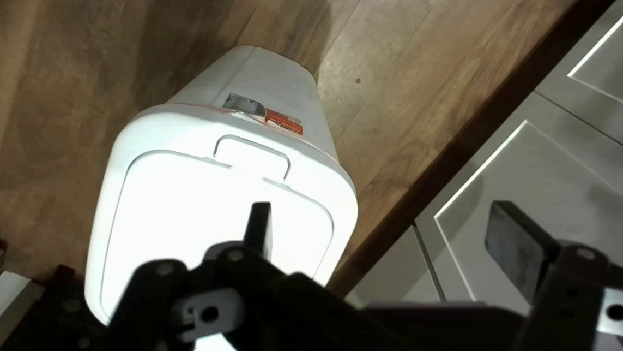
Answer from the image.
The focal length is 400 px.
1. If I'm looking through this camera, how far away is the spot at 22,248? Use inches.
49.8 inches
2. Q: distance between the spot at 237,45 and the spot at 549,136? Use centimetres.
71.0 centimetres
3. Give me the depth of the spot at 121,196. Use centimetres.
47.7 centimetres
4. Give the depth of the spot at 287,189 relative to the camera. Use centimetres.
48.1 centimetres
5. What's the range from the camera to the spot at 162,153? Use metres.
0.451 metres
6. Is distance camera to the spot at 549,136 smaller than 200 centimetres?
yes
